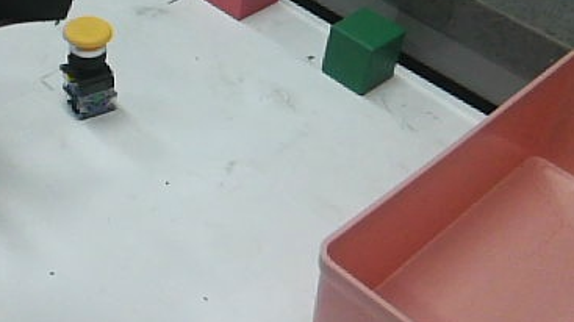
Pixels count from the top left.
What's the grasp width for the green cube seen at (366, 39) in cm? Reply in plain English. -> Approximately 6.5 centimetres.
The green cube seen at (366, 39) is how far from the camera in cm? Reply in plain English. -> Depth: 66.0 centimetres.
The pink bin — depth in cm? Reply in plain English. -> I'd estimate 55.8 centimetres.
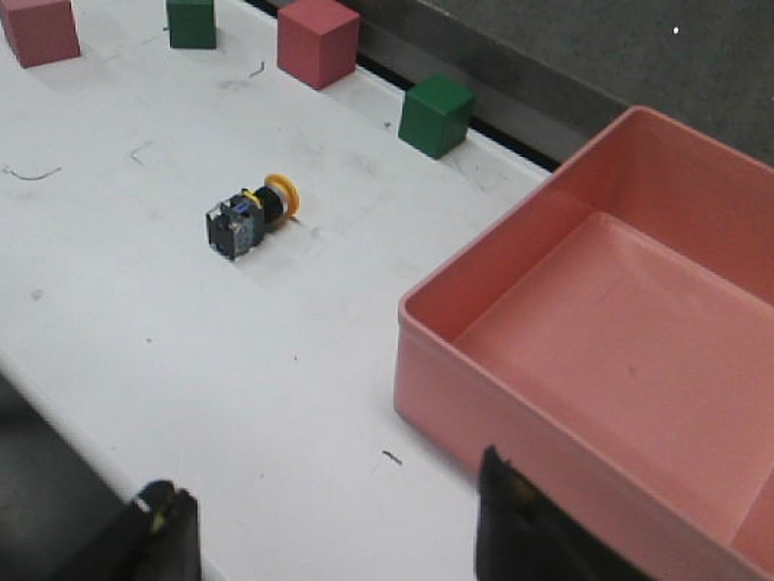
The pink cube seen at (318, 29) is how far from the camera in cm? Reply in plain English. -> Depth: 69.0 centimetres.
The pink bin — depth in cm? Reply in plain English. -> I'd estimate 54.5 centimetres.
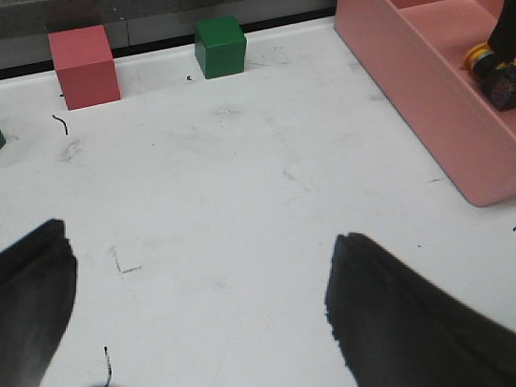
The pink cube seen at (82, 55) is how far from the camera in cm? Reply in plain English. -> Depth: 48.0 centimetres.
The pink bin — depth in cm? Reply in plain English. -> I'd estimate 63.7 centimetres.
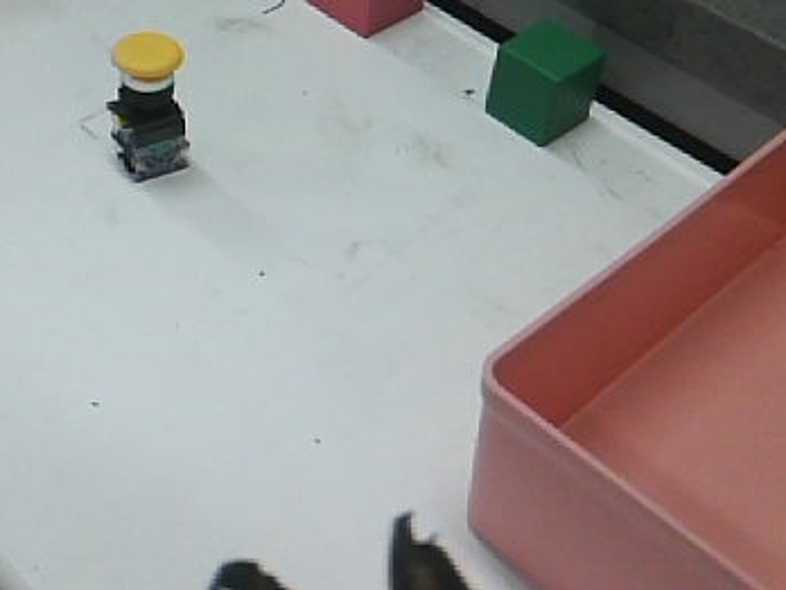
The pink bin is how far from the camera in cm? Reply in plain English. -> Depth: 53.2 centimetres.
The green cube seen at (549, 66) — depth in cm? Reply in plain English. -> I'd estimate 65.9 centimetres.
